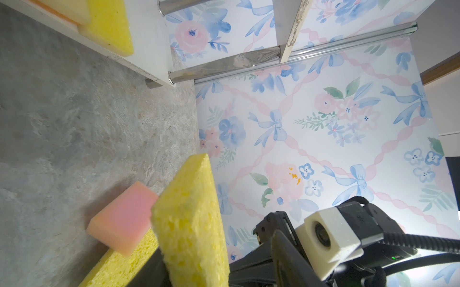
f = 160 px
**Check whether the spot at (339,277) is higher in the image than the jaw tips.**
No.

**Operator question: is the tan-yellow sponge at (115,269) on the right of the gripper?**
no

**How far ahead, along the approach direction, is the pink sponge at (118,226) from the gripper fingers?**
10 centimeters from the fingertips.

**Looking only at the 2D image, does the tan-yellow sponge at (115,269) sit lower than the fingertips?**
Yes.

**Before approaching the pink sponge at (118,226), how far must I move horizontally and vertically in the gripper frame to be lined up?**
You'd move 16 centimeters left and 12 centimeters down.

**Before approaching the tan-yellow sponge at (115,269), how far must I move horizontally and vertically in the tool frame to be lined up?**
You'd move 16 centimeters left and 17 centimeters down.

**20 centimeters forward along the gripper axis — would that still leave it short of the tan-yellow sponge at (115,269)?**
no

